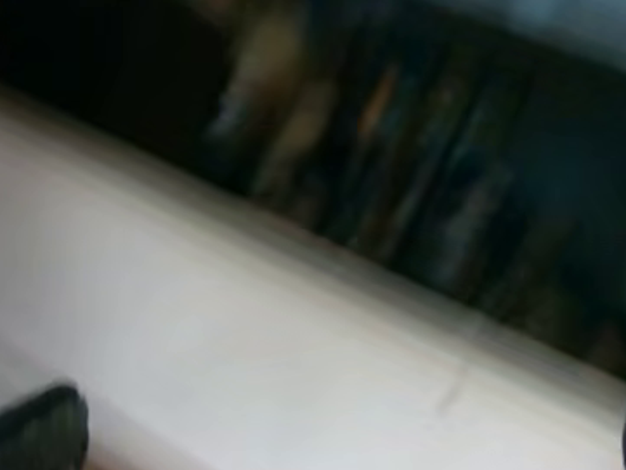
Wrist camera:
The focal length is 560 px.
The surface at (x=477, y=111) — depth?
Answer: 743 mm
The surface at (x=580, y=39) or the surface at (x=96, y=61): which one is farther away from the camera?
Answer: the surface at (x=96, y=61)
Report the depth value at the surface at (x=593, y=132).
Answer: 700 mm
